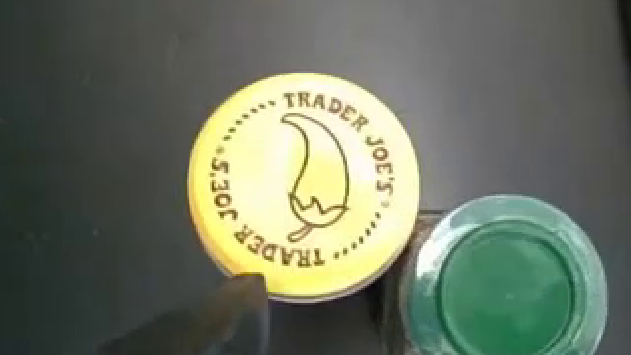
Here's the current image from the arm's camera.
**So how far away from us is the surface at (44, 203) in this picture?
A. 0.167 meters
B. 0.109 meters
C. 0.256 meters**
C.

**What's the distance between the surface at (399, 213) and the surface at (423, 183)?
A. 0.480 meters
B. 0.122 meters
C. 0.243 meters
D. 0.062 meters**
B.

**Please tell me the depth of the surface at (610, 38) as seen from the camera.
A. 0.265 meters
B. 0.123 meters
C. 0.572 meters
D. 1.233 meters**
A.

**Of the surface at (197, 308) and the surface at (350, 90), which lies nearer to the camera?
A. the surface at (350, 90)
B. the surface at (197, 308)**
B.

